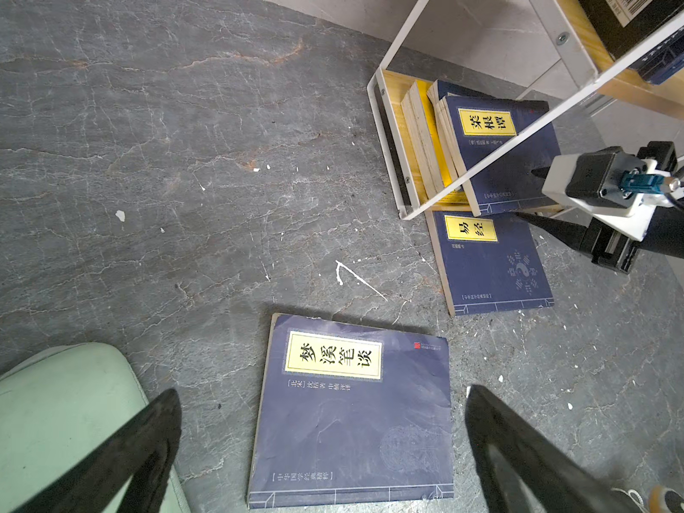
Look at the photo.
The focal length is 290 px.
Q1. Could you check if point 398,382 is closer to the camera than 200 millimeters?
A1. no

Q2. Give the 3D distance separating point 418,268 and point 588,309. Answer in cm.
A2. Measured point to point, point 418,268 and point 588,309 are 31.4 centimeters apart.

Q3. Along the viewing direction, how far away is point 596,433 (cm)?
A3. From the viewpoint of this photo, point 596,433 is 38.5 centimeters away.

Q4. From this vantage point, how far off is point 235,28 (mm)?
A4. From the lens, point 235,28 is about 351 millimeters away.

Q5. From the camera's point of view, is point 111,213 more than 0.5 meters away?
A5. no

